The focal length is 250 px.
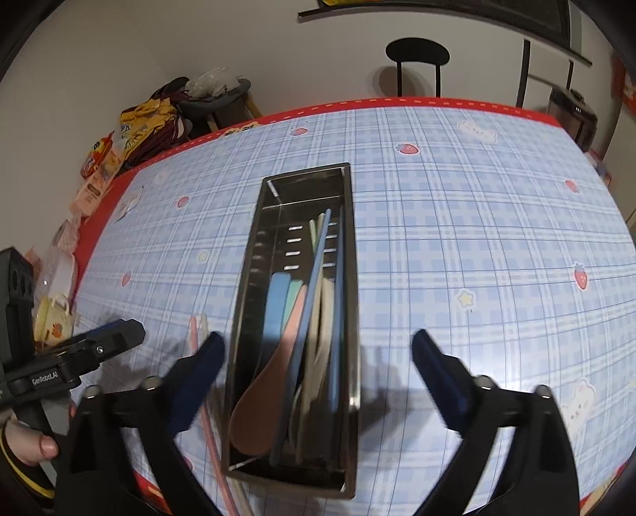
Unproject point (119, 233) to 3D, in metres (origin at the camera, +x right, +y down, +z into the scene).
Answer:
(-0.409, -0.063, 0.384)

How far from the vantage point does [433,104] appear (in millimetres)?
330

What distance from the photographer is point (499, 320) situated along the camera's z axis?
0.161m

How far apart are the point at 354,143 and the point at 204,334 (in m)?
0.306

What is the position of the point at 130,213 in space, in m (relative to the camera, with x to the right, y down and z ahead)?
(-0.400, -0.108, 0.406)

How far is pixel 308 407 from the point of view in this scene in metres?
0.147

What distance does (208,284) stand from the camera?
25.4 cm

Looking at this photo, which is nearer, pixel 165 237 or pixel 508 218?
pixel 508 218

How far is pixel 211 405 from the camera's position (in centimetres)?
18.6

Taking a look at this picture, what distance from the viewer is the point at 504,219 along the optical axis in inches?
7.89

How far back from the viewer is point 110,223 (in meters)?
0.425

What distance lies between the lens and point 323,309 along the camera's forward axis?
7.34 inches

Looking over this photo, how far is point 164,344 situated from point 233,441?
15.8 cm

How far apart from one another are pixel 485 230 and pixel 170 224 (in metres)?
0.423

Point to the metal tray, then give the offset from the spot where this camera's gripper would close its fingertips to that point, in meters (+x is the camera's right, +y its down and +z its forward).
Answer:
(352, 278), offset (0.025, -0.026, 0.044)

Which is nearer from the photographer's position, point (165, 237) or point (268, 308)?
point (268, 308)

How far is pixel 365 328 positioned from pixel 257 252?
115mm
